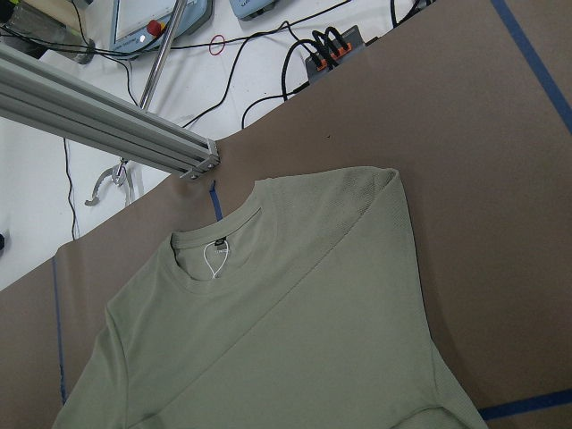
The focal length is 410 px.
the depth at the collar near (214, 245)? Answer in a sentence.
It's 56.0 centimeters away.

Need to know the nearer one: point (450, 42) or point (285, 106). Answer in a sentence.
That's point (450, 42).

Does point (550, 21) lie farther from the camera than point (248, 202)?
no

How far does point (514, 192) lie from the point of view of this shot? Tell me briefly.
37.7 centimeters from the camera.

How much further away from here is point (187, 211) than point (492, 98)? Answer in a sentence.
That's about 20.0 centimeters.

Can you measure the collar near (214, 245) to point (285, 106)? Tell me briefly.
Around 20.7 centimeters, point to point.

Based on this photo, what's the distance between point (550, 21) and point (450, 42)? Tell me briefly.
About 9.0 centimeters.

